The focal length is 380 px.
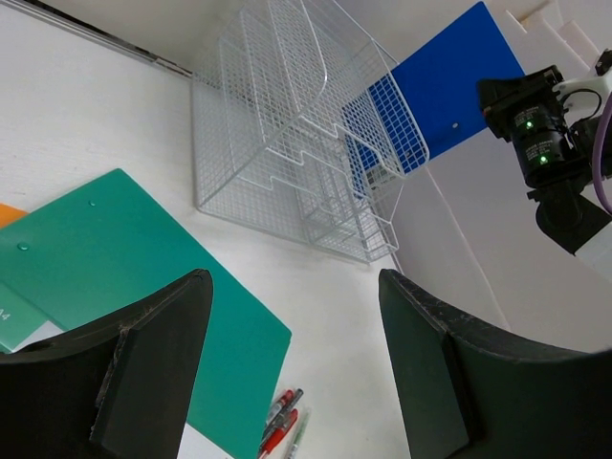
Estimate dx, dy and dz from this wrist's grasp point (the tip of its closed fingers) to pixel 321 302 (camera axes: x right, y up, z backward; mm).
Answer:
(27, -92, -453)

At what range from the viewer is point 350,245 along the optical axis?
749 mm

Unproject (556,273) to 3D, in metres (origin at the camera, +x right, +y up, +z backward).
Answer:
(0.478, -0.073, -0.716)

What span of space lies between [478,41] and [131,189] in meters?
0.537

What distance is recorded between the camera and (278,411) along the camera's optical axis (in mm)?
438

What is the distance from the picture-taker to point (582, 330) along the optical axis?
684 millimetres

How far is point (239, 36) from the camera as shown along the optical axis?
1.982 ft

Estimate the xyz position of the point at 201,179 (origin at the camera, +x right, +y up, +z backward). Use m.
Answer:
(-0.155, 0.081, -0.541)

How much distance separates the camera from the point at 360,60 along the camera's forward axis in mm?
708

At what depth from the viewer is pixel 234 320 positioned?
1.485ft

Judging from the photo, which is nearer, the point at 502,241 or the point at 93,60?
the point at 93,60

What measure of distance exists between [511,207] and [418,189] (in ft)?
0.699

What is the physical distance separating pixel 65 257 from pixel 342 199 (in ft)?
1.880

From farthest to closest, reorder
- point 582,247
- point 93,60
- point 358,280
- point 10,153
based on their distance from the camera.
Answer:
point 358,280
point 93,60
point 582,247
point 10,153

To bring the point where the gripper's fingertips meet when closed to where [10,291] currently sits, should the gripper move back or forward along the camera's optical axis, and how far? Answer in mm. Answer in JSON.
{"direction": "forward", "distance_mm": 143}

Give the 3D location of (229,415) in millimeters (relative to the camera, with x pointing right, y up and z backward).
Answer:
(-80, -181, -373)

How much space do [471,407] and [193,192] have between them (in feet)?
1.645

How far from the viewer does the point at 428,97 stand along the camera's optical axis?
1.931 feet

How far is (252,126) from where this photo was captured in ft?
2.310

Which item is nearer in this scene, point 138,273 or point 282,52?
point 138,273

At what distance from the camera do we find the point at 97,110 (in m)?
0.469

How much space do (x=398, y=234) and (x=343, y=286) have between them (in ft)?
1.069

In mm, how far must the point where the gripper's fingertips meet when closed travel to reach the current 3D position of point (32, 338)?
257

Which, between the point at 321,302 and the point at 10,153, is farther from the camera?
the point at 321,302

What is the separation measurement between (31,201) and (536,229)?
2.692 feet

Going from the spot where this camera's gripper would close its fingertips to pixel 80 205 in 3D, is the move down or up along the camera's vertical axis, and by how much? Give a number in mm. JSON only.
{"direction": "up", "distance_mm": 47}

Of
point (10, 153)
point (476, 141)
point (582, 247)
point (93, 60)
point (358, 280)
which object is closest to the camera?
point (10, 153)
